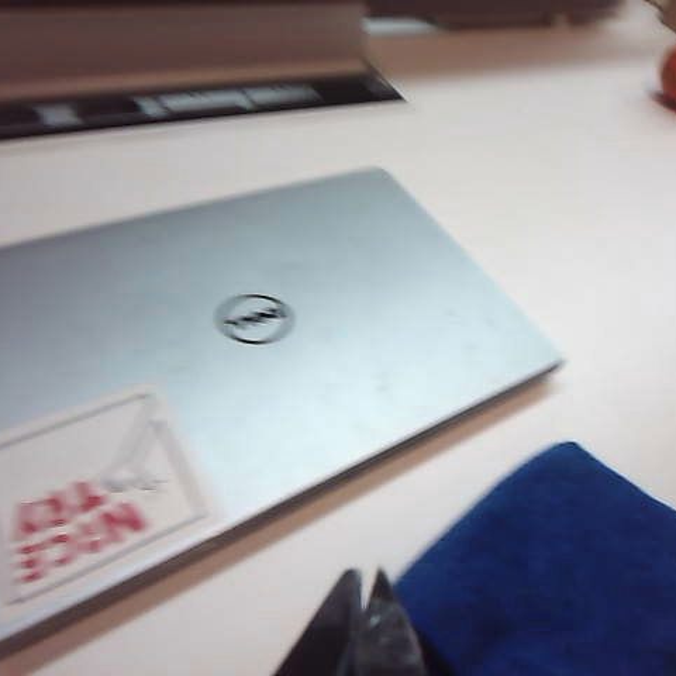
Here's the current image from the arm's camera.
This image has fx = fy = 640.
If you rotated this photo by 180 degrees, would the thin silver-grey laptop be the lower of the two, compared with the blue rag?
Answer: yes
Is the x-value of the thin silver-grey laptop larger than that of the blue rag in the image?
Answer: no
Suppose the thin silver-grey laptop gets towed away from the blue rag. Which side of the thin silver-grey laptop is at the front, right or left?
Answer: left
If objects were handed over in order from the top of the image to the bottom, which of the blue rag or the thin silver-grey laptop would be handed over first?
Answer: the thin silver-grey laptop
